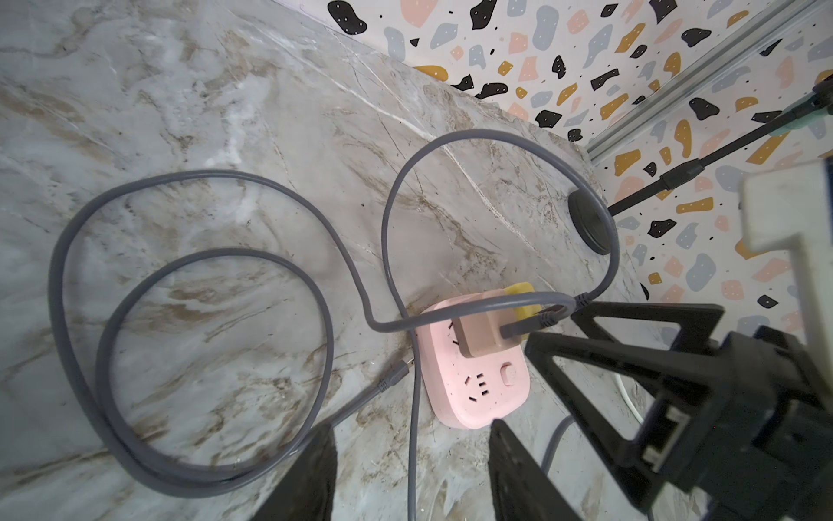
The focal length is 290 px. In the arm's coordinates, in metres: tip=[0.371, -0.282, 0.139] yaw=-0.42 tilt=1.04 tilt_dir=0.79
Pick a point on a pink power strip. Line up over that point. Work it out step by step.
Pink power strip: at (478, 387)
Where the gripper would land: (313, 433)
Gap right in the picture ≈ 0.117 m
Gap up in the picture ≈ 0.028 m
Picture right, in the arm's axes = (cos(yaw), sin(yaw)) = (cos(-0.42), sin(-0.42)) = (0.913, -0.408)
Picture up, in the arm's axes = (-sin(yaw), cos(yaw)) = (0.408, 0.913)
Move = gap right · picture right + gap up · picture up = 0.117 · (0.913, -0.408) + 0.028 · (0.408, 0.913) = (0.118, -0.022) m
Target = tip + move = (0.371, -0.282) + (0.118, -0.022) = (0.489, -0.304) m
Distance to move = √(0.118² + (-0.022)²) = 0.120 m
Lined up already (within 0.02 m)? 0.120 ≥ 0.02, so no
